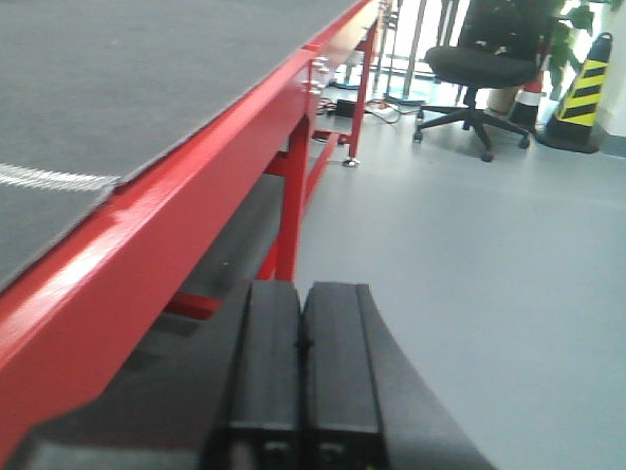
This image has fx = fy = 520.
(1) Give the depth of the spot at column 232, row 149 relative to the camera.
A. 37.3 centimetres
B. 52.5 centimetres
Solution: B
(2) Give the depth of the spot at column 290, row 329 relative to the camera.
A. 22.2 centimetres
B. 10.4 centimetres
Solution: B
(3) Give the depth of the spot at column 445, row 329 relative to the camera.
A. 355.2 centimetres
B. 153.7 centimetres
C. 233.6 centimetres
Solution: B
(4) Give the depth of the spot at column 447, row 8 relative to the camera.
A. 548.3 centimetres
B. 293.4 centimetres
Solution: B
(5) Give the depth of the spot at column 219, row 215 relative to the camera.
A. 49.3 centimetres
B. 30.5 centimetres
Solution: A
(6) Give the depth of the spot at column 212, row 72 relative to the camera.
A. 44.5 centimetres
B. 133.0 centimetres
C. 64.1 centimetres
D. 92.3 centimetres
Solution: C
